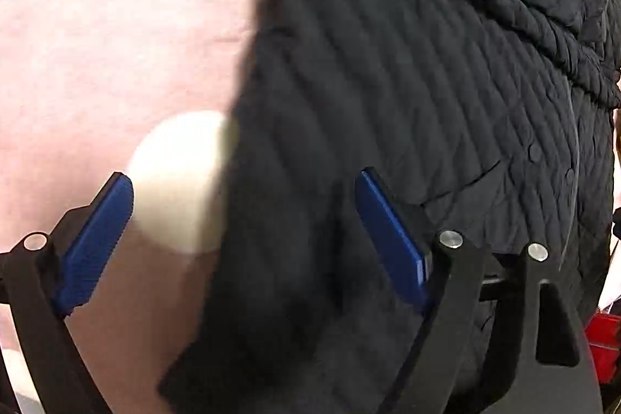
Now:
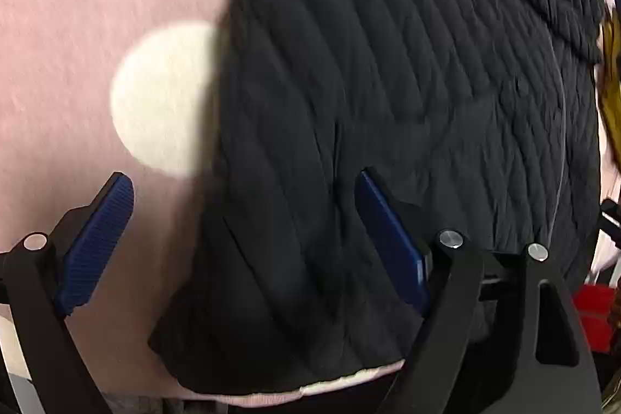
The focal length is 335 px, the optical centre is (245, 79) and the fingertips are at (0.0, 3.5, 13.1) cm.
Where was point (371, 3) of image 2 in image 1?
[381, 97]
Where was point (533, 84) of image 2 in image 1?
[546, 148]
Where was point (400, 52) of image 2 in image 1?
[407, 144]
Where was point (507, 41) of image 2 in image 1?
[523, 108]
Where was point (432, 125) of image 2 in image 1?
[434, 210]
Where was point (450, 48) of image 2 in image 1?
[461, 129]
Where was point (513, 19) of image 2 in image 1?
[531, 82]
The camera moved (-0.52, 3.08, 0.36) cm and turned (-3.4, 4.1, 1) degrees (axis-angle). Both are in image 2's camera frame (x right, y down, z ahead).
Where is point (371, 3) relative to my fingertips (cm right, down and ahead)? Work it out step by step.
In image 1: (381, 97)
Lens distortion: too large to triangulate
Depth by eye ~ 15.6 cm
Right of the camera ~ 6.2 cm
Down from the camera ~ -3.8 cm
Offset = (right, down, depth) - fingertips = (6.2, -3.8, 15.6) - (0.0, 3.5, 13.1) = (6.2, -7.3, 2.5) cm
Between the fingers? no
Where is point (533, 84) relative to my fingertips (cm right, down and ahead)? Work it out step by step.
In image 1: (546, 148)
Lens distortion: too large to triangulate
Depth by eye ~ 19.3 cm
Right of the camera ~ 22.9 cm
Down from the camera ~ 0.4 cm
Offset = (right, down, depth) - fingertips = (22.9, 0.4, 19.3) - (0.0, 3.5, 13.1) = (22.9, -3.1, 6.2) cm
Between the fingers? no
